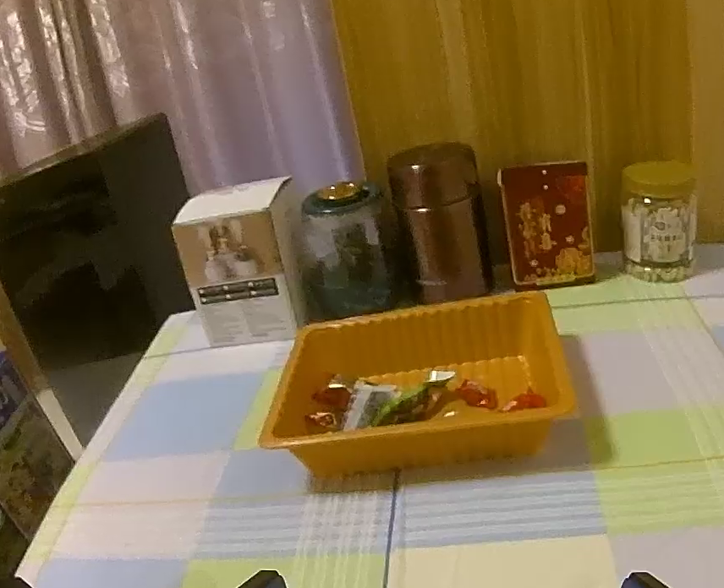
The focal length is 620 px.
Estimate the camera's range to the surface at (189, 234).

770 mm

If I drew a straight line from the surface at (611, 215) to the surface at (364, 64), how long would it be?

388 mm

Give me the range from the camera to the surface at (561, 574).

405 mm

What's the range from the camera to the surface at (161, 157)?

1154 mm

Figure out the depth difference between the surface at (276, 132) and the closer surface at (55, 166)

763 mm

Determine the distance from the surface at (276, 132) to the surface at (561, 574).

1513 mm

